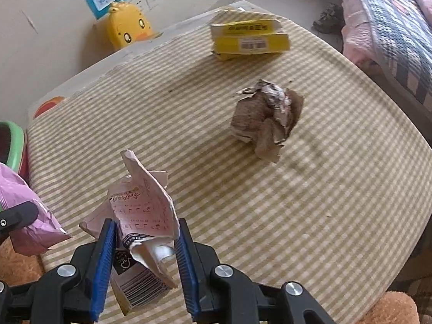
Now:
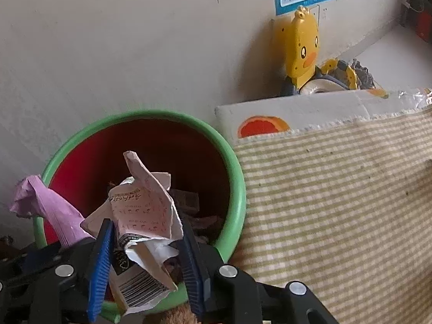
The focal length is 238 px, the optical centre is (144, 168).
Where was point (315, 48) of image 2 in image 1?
[142, 29]
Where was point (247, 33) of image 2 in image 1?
[74, 46]
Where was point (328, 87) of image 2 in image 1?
hidden
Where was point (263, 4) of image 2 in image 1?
[81, 17]
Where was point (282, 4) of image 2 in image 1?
[99, 8]
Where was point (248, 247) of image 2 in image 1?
[33, 177]
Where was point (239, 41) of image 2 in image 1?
[69, 54]
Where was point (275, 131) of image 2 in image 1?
[54, 105]
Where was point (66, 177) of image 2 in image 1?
out of view
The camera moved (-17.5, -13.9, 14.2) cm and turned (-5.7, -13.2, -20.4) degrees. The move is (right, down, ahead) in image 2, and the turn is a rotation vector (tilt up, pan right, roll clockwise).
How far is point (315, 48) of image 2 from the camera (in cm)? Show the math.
Match in image 1: (142, 29)
Lens distortion: too large to triangulate
Estimated depth ≈ 50.0 cm
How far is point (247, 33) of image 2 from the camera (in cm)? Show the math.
Match in image 1: (74, 46)
Lens distortion: too large to triangulate
Estimated depth ≈ 48.8 cm
